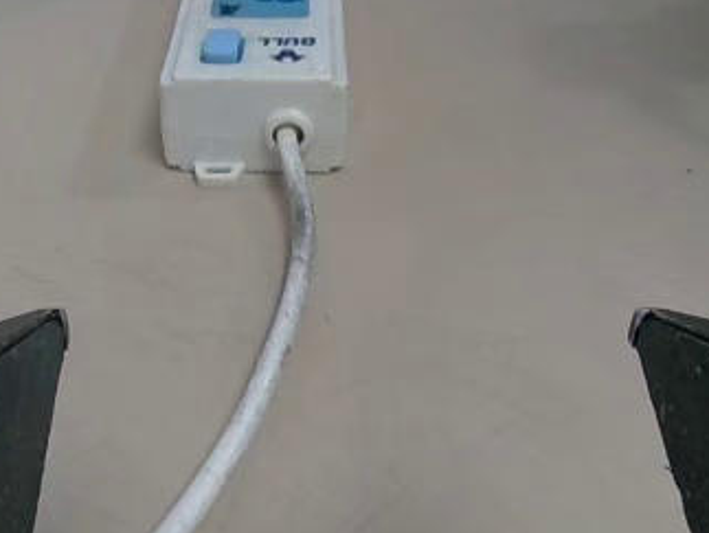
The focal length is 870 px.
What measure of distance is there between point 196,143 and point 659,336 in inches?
7.24

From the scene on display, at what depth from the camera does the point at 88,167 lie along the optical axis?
26.9cm

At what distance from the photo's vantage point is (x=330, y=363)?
0.208 metres

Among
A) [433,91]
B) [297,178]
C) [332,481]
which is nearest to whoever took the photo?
[332,481]

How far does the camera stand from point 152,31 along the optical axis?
0.344 meters

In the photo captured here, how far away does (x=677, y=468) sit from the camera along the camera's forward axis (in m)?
0.097

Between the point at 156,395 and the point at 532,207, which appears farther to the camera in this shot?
the point at 532,207

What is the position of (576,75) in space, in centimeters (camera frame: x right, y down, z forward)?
(8.1, -7.1, 33.0)

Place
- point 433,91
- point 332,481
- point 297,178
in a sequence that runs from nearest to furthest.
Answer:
point 332,481 < point 297,178 < point 433,91

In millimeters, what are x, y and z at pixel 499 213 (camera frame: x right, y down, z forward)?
(42, -16, 261)

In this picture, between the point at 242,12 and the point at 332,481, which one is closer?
the point at 332,481

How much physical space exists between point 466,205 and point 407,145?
36 millimetres

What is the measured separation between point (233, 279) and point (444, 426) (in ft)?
0.231

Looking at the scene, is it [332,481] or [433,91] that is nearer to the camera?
[332,481]

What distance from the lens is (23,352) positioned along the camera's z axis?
8.7 centimetres

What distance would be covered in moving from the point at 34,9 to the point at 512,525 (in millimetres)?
294

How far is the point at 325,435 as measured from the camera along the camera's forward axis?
0.191 meters

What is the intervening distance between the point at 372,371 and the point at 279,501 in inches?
1.68

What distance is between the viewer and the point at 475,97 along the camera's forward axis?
0.314 m

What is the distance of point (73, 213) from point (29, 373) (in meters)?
0.171

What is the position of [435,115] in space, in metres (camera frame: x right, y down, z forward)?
(0.027, -0.052, 0.304)

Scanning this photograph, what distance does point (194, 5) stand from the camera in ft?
0.935

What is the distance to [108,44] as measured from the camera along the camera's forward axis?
334 millimetres
